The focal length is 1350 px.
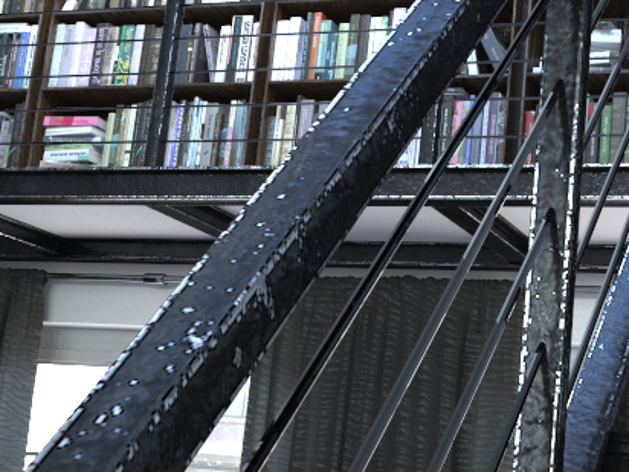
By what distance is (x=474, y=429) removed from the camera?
421 centimetres

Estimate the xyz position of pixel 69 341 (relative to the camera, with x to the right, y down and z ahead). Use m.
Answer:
(-0.90, 0.39, 5.15)

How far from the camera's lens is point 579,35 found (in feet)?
3.42

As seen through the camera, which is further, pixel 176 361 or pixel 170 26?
pixel 170 26

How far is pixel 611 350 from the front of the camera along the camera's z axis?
1.20 m

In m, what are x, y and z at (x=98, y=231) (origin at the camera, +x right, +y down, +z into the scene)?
(-0.75, -0.02, 4.83)

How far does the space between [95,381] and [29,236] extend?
0.60 m

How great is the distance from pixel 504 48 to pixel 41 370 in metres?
2.14

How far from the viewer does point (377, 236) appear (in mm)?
4397

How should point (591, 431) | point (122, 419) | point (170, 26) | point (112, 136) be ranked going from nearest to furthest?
point (122, 419)
point (591, 431)
point (170, 26)
point (112, 136)

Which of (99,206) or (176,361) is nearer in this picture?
(176,361)

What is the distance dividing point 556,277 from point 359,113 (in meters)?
0.38

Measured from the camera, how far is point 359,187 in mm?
646

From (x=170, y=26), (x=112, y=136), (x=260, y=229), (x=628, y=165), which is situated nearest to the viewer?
(x=260, y=229)

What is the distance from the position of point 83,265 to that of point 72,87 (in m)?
0.65

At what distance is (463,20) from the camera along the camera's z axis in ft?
2.56

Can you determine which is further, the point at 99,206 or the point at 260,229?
the point at 99,206

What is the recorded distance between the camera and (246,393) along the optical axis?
15.8ft

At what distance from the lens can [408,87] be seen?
0.70 metres

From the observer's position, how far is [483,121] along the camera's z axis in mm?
4229

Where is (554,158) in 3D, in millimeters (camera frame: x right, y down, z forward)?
(185, -60, 1028)

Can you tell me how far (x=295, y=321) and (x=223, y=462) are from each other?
63cm

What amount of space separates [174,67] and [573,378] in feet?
9.87
